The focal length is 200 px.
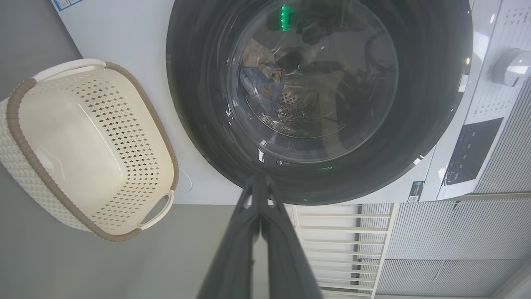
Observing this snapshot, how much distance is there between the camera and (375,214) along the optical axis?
1342mm

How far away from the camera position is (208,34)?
0.981ft

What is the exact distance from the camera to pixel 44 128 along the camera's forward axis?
1.116 ft

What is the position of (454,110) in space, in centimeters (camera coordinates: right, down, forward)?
(27.6, -5.0, 28.3)

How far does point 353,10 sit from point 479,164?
1.277ft

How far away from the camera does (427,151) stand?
0.323 metres

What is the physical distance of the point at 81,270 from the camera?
371 millimetres

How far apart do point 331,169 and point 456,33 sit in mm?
272

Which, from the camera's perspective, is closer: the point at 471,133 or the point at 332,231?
the point at 471,133

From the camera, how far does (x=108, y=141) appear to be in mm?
444

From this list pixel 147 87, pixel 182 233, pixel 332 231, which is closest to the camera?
pixel 147 87

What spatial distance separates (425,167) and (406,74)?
204 millimetres

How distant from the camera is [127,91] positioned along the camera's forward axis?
375 mm

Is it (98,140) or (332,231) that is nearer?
(98,140)

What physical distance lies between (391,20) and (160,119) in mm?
440

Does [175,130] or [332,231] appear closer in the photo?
[175,130]

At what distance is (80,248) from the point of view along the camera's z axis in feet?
1.229

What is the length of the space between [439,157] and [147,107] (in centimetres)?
57.4

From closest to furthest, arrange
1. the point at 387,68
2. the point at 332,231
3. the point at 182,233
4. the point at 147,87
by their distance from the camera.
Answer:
the point at 387,68, the point at 147,87, the point at 182,233, the point at 332,231

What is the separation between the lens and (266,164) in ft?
1.386

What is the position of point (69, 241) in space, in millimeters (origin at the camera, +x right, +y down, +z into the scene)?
(-368, 182, 360)

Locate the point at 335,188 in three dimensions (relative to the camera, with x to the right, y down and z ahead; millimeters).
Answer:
(141, 87, 404)

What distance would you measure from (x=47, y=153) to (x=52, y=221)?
0.405 ft
